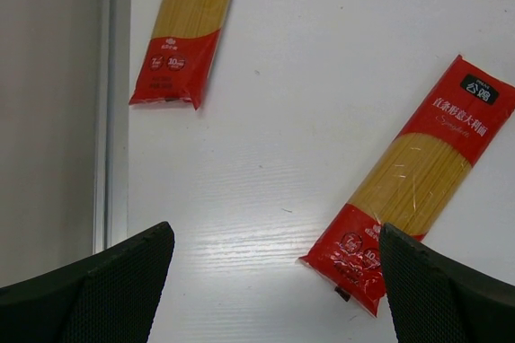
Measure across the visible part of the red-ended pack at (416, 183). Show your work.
Physical span ~ 8.0 cm
Endpoints: (379, 159), (446, 204)
Span in pixels = sqrt((446 - 379)**2 + (204 - 159)**2) = 81 px
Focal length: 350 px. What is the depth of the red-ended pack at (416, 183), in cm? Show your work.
Depth = focal length * physical span / span in pixels = 350 * 8.0 / 81 = 34.6 cm
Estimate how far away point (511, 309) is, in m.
0.06
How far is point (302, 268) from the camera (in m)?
0.36
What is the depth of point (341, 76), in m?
0.41
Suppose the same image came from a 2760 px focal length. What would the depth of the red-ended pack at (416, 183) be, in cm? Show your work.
Depth = focal length * physical span / span in pixels = 2760 * 8.0 / 81 = 272.6 cm
